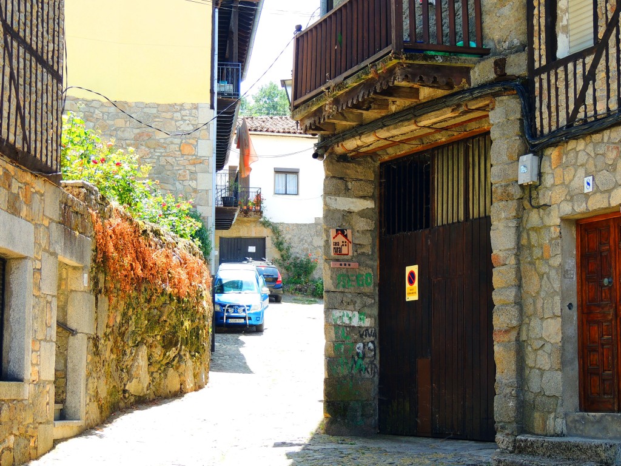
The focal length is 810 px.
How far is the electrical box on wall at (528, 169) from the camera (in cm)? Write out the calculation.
Edge pixels: (528, 153), (527, 185)
Real size ≈ 28.3 cm
Size in pixels = √((528 - 527)² + (185 - 153)²) = 32 px
Distance from the camera = focal length · real size / size in pixels = 810 · 28.3 / 32 = 716.3 cm
